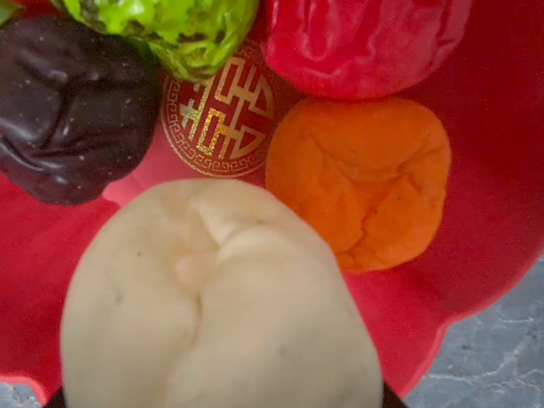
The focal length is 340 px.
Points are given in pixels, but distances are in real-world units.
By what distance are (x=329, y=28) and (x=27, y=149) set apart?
9.0 cm

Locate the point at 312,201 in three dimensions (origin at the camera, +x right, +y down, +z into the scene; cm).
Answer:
(1.3, -0.1, 12.1)

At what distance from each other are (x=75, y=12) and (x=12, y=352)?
4.39 inches

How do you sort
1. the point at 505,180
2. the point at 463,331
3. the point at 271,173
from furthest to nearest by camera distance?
the point at 463,331 → the point at 505,180 → the point at 271,173

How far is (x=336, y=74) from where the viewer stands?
0.102 meters

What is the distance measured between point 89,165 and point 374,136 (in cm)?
9.1

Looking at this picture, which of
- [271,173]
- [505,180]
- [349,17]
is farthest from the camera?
[505,180]

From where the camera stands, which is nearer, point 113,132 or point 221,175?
point 113,132

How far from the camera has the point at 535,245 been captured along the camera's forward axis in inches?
5.92

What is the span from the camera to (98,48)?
0.093 m

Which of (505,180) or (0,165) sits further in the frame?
(505,180)

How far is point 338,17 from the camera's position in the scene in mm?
93

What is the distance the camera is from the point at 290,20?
0.099 meters

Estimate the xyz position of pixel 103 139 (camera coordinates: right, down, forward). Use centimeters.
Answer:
(-5.0, -1.8, 9.5)

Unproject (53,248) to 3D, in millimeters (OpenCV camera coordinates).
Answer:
(-93, 18, 137)

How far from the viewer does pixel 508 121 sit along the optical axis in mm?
143

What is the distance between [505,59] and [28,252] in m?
0.200

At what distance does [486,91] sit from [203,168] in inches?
4.77

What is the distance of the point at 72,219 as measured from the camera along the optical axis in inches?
5.64

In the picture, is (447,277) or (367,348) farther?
(447,277)

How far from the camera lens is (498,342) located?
239 millimetres

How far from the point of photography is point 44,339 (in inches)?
4.88

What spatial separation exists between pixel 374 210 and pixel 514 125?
6.8 cm
